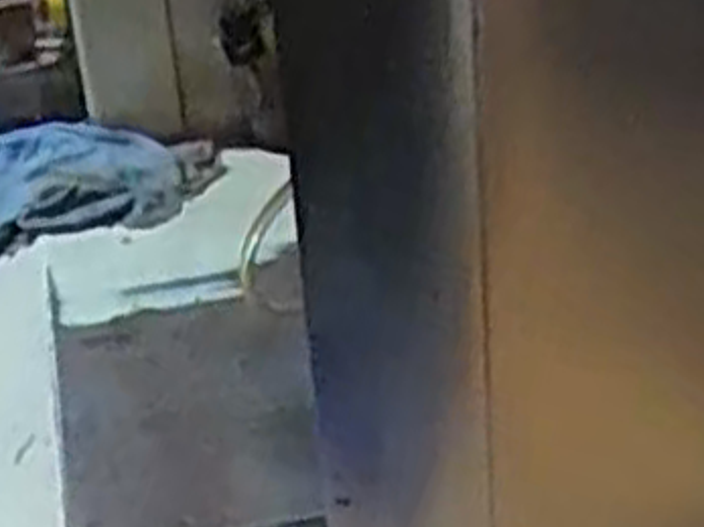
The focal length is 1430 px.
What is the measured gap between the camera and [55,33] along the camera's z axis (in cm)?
143.9

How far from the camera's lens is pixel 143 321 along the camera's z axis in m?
1.163

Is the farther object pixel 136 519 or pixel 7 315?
pixel 7 315

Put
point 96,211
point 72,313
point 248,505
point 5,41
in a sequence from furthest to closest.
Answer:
point 5,41 > point 96,211 > point 72,313 > point 248,505

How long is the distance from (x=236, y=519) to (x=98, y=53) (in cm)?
62.8

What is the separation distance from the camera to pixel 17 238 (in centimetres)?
133.6

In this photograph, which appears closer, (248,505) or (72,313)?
(248,505)

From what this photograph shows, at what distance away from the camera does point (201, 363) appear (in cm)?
110.5

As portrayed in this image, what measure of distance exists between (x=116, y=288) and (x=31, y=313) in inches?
5.27

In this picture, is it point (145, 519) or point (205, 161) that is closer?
point (145, 519)

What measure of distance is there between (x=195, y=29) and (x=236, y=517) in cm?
54.5

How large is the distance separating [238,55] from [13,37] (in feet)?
1.017

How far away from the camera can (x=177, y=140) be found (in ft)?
4.642

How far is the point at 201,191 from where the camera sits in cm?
135.8

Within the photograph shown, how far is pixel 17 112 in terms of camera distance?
149.6 cm

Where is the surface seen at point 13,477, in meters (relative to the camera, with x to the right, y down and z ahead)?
(-0.314, 0.199, 1.306)

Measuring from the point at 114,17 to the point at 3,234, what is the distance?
0.240m

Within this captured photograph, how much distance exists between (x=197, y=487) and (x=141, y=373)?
0.148 meters

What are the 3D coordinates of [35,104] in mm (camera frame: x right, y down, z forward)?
(-334, -168, 1488)

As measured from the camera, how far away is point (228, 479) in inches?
39.57

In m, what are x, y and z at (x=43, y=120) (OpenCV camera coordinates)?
(-0.321, -0.149, 1.468)

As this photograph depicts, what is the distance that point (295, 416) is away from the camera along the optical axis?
1.032 metres

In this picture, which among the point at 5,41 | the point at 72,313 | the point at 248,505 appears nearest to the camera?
the point at 248,505
